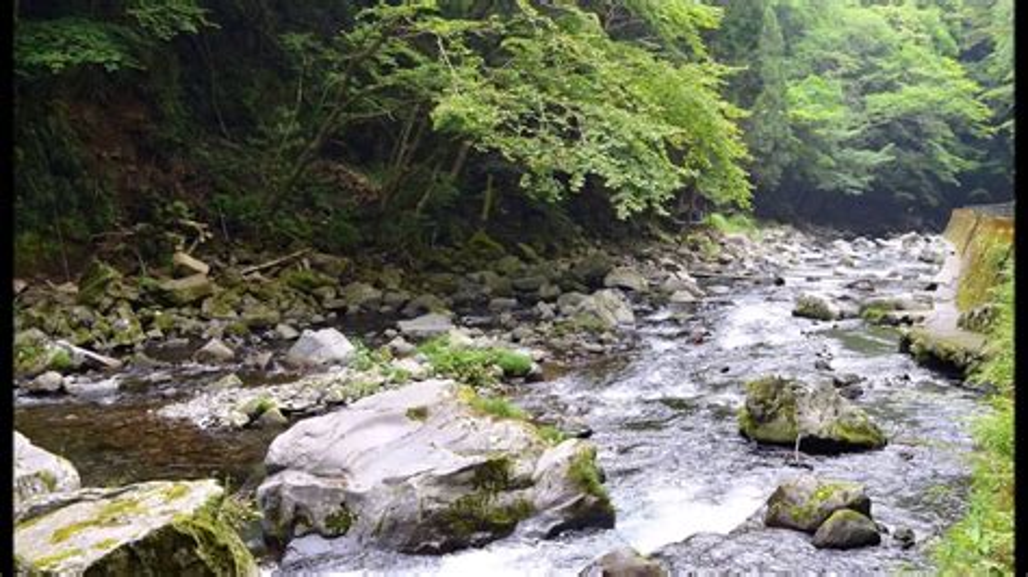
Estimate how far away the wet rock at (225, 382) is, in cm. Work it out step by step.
Edge pixels: (209, 385), (242, 381)
Physical size ≈ 33.4 cm
Size in the image = √((242 − 209)² + (385 − 381)²) = 33 px
Focal length ≈ 890 px
Distance = focal length × physical size ÷ size in the image = 890 × 33.4 ÷ 33 = 900.8 cm
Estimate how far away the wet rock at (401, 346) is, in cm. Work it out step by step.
Edge pixels: (387, 345), (415, 345)
Physical size ≈ 34.7 cm
Size in the image = 415 − 387 = 28 px
Distance = focal length × physical size ÷ size in the image = 890 × 34.7 ÷ 28 = 1103.0 cm
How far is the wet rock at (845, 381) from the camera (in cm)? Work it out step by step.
Edge pixels: (832, 382), (862, 378)
Physical size ≈ 31.7 cm
Size in the image = √((862 − 832)² + (382 − 378)²) = 30 px
Distance = focal length × physical size ÷ size in the image = 890 × 31.7 ÷ 30 = 940.4 cm
